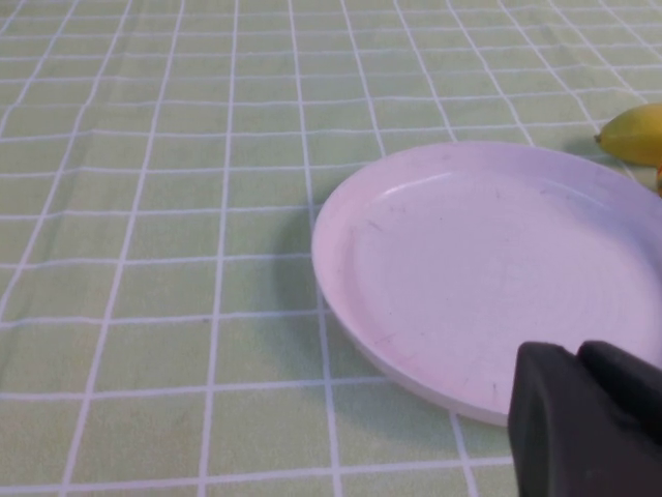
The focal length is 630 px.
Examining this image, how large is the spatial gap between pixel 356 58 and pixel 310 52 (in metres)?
0.037

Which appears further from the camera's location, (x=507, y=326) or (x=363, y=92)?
(x=363, y=92)

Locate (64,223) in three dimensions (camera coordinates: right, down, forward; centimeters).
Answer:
(-13.8, -2.1, 33.2)

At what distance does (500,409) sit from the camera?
8.99 inches

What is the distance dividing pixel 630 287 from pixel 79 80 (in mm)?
381

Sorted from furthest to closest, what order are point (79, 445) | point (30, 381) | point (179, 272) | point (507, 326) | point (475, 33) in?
point (475, 33), point (179, 272), point (507, 326), point (30, 381), point (79, 445)

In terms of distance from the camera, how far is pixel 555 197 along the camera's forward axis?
349mm

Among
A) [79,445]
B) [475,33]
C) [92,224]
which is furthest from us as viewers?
[475,33]

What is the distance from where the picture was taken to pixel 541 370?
9.9 centimetres

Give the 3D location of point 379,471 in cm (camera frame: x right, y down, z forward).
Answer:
(1.9, 7.6, 23.0)

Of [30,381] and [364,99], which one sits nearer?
[30,381]

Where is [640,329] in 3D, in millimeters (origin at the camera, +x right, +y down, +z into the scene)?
(139, 30, 281)

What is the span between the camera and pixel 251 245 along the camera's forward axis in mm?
322

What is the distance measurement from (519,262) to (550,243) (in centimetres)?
2.3

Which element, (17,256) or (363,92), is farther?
(363,92)

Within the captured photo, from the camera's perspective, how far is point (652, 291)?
299 mm

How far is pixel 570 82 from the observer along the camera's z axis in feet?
1.516

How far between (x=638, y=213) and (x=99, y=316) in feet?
0.886

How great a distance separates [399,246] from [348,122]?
0.130 metres

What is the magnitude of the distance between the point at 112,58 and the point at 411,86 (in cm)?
22.6

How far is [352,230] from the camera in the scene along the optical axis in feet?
1.064

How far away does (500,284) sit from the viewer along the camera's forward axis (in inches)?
11.85

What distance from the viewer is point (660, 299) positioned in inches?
11.60
